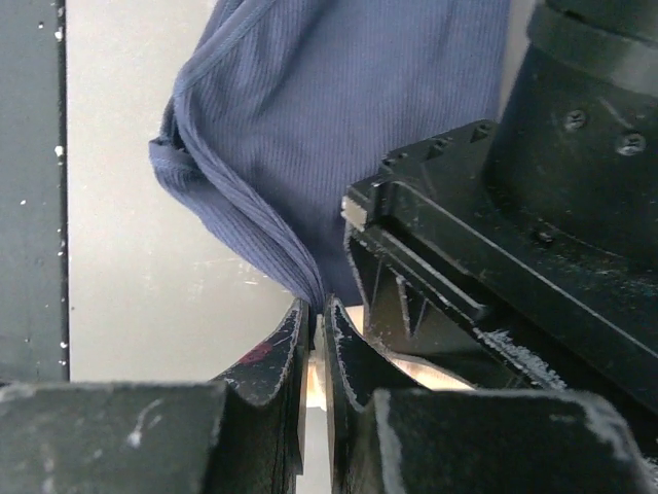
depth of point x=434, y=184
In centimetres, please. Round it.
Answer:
approximately 10 cm
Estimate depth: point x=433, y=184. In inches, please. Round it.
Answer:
approximately 4 in
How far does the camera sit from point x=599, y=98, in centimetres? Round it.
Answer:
approximately 7 cm
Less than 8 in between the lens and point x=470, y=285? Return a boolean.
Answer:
true
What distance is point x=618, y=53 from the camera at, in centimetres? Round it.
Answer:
approximately 6 cm
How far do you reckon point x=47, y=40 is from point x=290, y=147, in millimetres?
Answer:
approximately 128 mm
